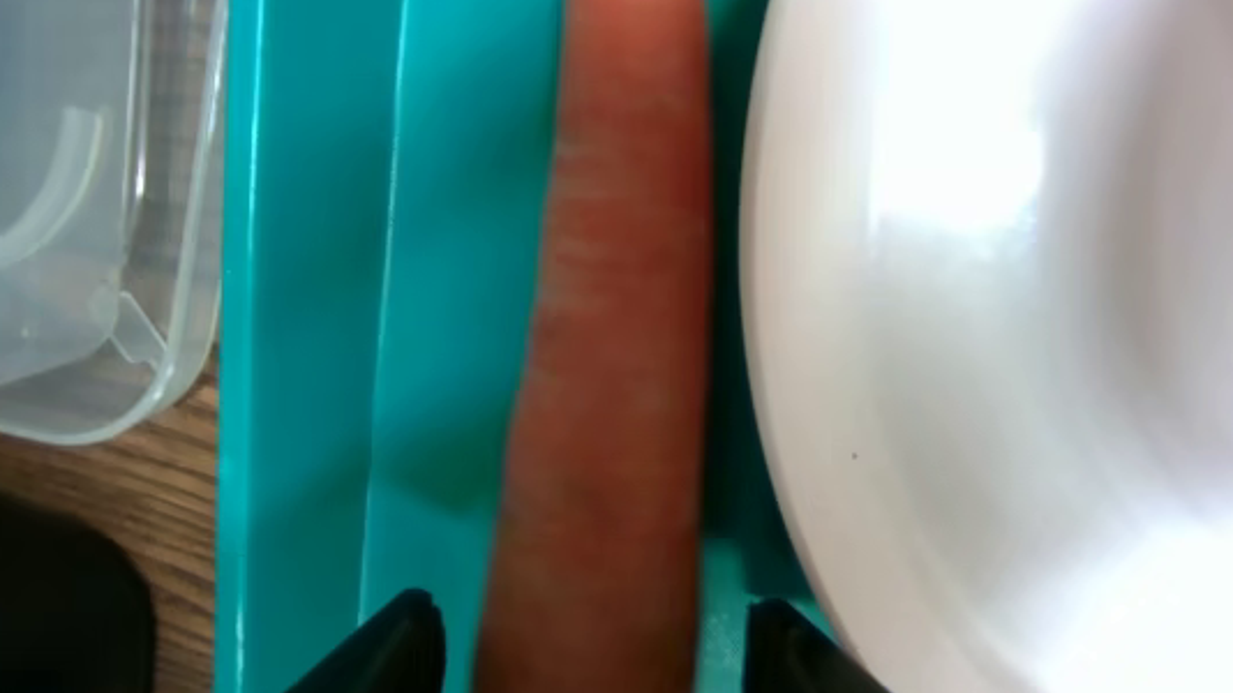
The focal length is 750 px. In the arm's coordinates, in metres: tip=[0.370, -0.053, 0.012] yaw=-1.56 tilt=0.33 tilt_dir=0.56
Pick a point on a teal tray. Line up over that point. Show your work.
Teal tray: at (391, 38)
Where the gripper would land: (587, 630)
Error right in the image ≈ -0.030 m
Error up in the image ≈ 0.075 m
Image right, in the arm's axes = (cos(yaw), sin(yaw)) = (cos(-1.56), sin(-1.56)) = (0.011, -1.000)
Image up, in the arm's axes = (-sin(yaw), cos(yaw)) = (1.000, 0.011)
Move = error right × image right + error up × image up = -0.030 × (0.011, -1.000) + 0.075 × (1.000, 0.011) = (0.075, 0.031) m
New position = tip + move = (0.370, -0.053) + (0.075, 0.031) = (0.445, -0.022) m
Distance to move = √(0.075² + 0.031²) = 0.081 m
Lined up before the move (within 0.02 m)? 0.081 ≥ 0.02, so no
